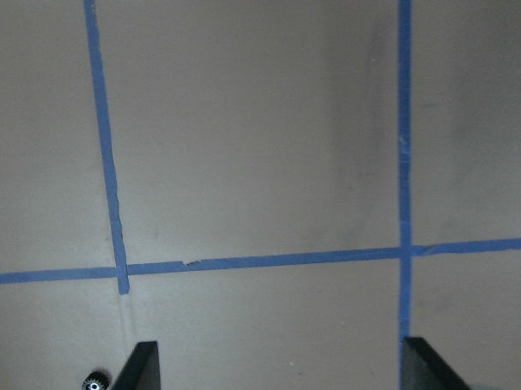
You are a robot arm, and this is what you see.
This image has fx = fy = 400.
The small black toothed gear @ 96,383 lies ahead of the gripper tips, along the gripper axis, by 0.193 m.
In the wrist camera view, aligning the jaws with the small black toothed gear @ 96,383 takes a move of 0.152 m left and 0.128 m down.
